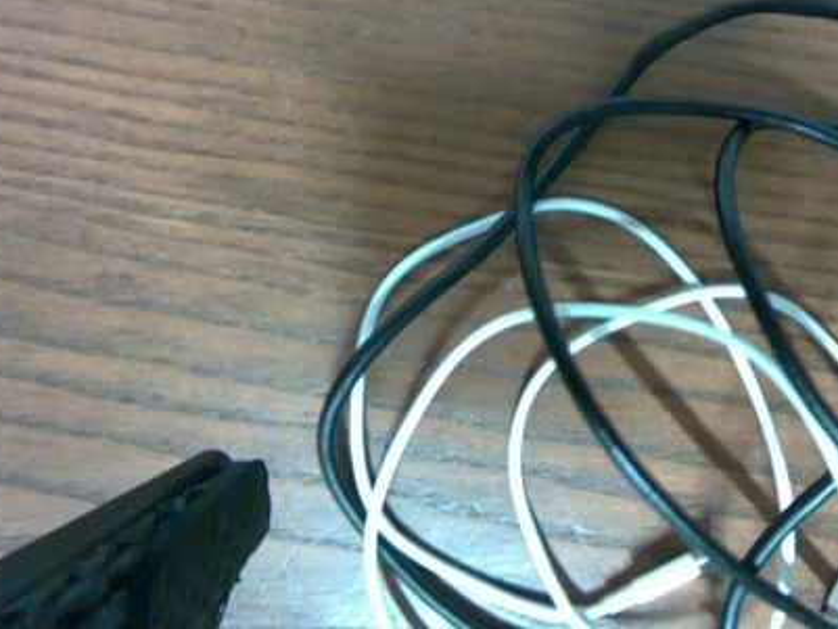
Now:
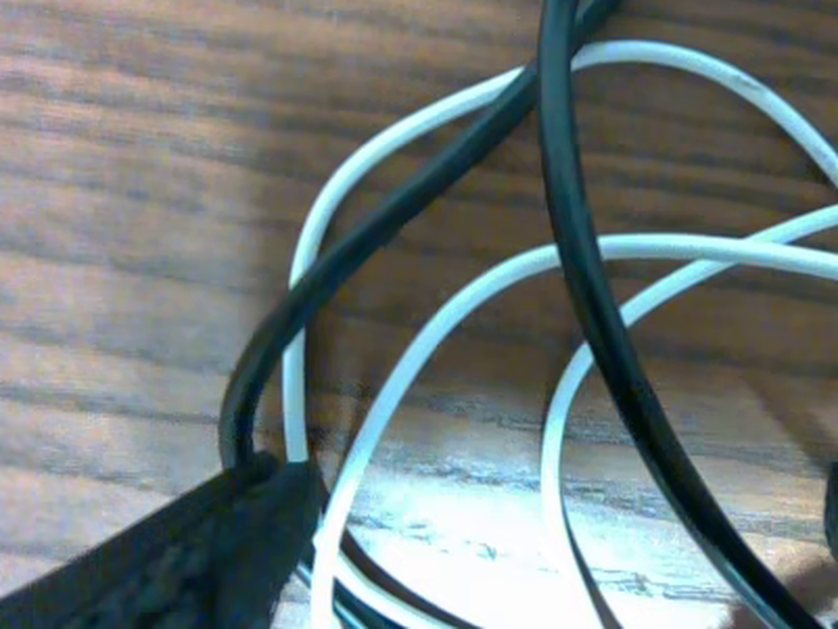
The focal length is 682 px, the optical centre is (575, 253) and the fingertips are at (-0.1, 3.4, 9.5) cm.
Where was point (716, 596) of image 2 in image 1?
[621, 543]
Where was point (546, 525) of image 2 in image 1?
[512, 494]
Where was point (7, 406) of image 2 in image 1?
[175, 416]
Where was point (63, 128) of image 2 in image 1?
[229, 245]
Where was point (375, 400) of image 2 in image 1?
[408, 412]
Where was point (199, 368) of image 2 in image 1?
[299, 392]
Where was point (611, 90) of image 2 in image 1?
[554, 226]
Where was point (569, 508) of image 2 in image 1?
[527, 483]
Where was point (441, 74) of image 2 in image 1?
[455, 215]
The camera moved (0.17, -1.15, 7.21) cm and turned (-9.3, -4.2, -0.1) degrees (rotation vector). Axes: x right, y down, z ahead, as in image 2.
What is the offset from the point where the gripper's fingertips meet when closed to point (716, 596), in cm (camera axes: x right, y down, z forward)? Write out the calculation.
In image 1: (621, 543)
Lens distortion: small
Corrected for the turn = (621, 543) rotated by (9.3, 4.2, 0.1) degrees = (667, 421)
Disparity in y = 421 - 596 = -175 px
Pixels from centre = 421 - 253 = 168 px
Depth = (focal length × move down - pixels from centre × move ahead) / disparity = (682 × (-1.15) - 168 × 7.21) / (-175) = (-784.3 - 1211.28) / (-175) = -1995.58 / (-175) = 11.4 cm
Right of the camera = (x - centre x) × depth / focal length = (716 - 575) × 11.4 / 682 = 2.4 cm
Down from the camera = (y - centre y) × depth / focal length = (596 - 253) × 11.4 / 682 = 5.7 cm
Offset = (right, down, depth) - fingertips = (2.4, 5.7, 11.4) - (-0.1, 3.4, 9.5) = (2.5, 2.3, 1.9) cm
If I closed now, would that point be between the fingertips? no
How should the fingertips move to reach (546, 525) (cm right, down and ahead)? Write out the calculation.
In image 1: (512, 494)
Lens distortion: small
Corrected for the turn = (512, 494) rotated by (9.3, 4.2, 0.1) degrees = (564, 374)
Disparity in y = 374 - 525 = -151 px
Pixels from centre = 374 - 253 = 121 px
Depth = (focal length × move down - pixels from centre × move ahead) / disparity = (682 × (-1.15) - 121 × 7.21) / (-151) = (-784.3 - 872.41) / (-151) = -1656.71 / (-151) = 11.0 cm
Right of the camera = (x - centre x) × depth / focal length = (546 - 575) × 11.0 / 682 = -0.5 cm
Down from the camera = (y - centre y) × depth / focal length = (525 - 253) × 11.0 / 682 = 4.4 cm
Offset = (right, down, depth) - fingertips = (-0.5, 4.4, 11.0) - (-0.1, 3.4, 9.5) = (-0.4, 1.0, 1.5) cm
If I closed now, would that point be between the fingertips? maybe
